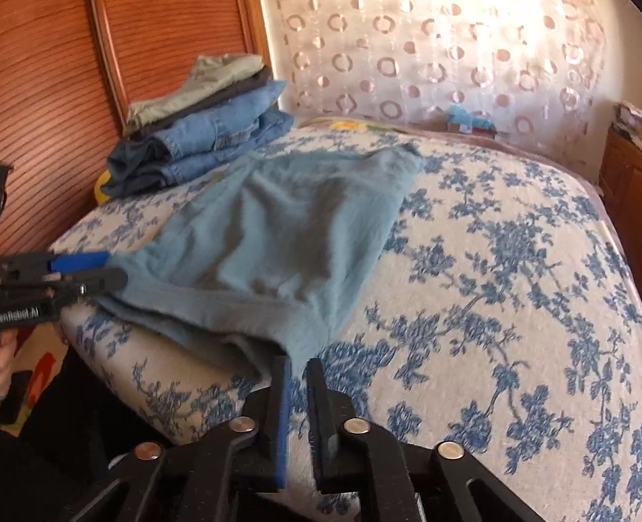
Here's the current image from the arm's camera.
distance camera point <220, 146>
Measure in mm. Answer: Point <220, 146> sits about 374 mm away.
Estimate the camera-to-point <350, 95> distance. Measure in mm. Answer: It's about 1994 mm away.
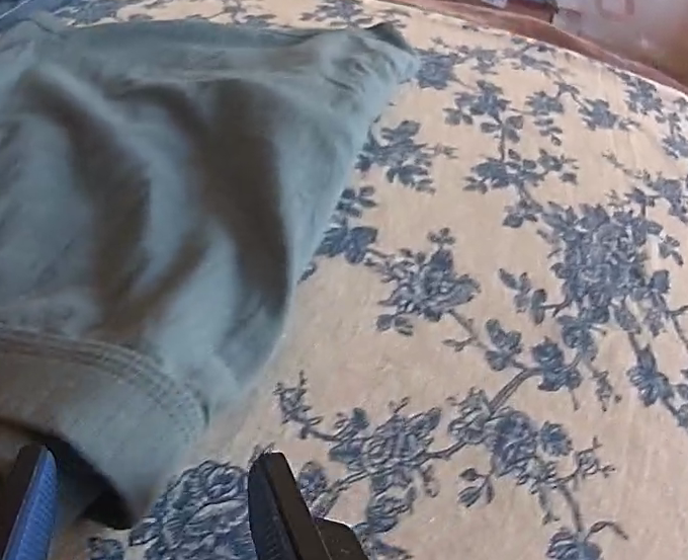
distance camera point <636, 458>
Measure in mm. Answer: Point <636, 458> sits about 175 mm away.
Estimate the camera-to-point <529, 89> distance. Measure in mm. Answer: It's about 361 mm away.
